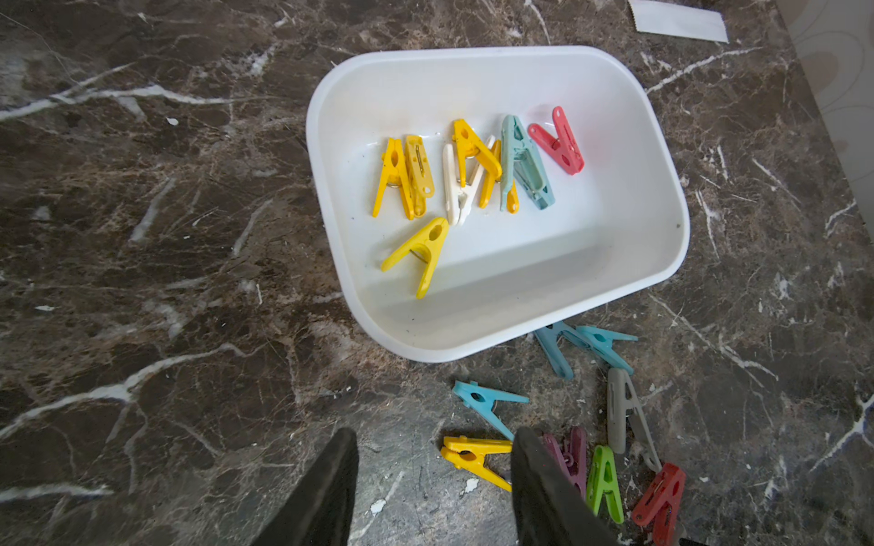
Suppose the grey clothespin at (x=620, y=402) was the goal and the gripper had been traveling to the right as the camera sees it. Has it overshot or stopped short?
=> stopped short
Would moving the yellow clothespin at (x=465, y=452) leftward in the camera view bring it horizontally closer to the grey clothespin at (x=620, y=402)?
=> no
